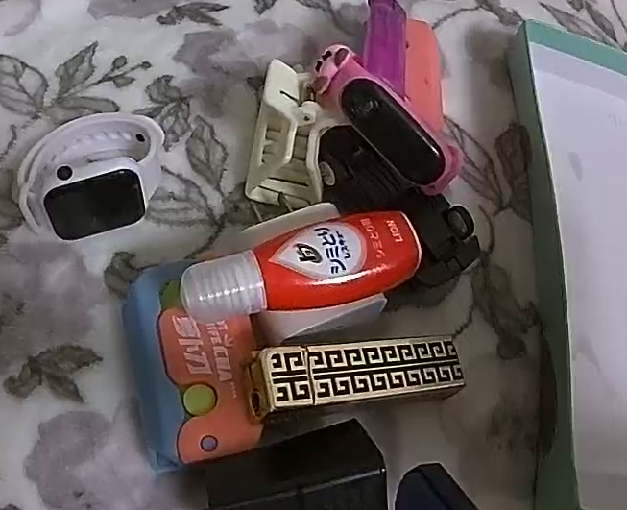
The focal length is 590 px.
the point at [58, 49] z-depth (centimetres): 26
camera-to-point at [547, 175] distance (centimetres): 23
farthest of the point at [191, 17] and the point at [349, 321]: point at [191, 17]
